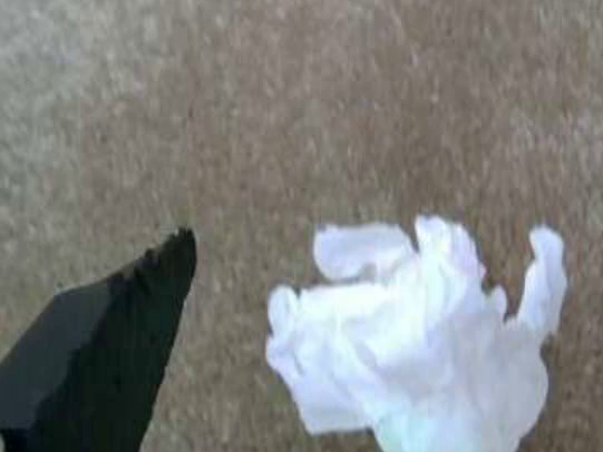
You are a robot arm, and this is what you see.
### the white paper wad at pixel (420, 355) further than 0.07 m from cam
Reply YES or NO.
YES

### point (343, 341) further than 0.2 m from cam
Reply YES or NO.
NO

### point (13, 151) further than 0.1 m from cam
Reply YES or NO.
YES

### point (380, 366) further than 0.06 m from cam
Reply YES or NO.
YES

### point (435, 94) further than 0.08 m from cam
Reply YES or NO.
YES

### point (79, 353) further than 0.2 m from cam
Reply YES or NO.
NO

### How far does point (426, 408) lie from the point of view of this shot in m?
0.114 m

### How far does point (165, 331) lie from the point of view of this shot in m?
0.113 m

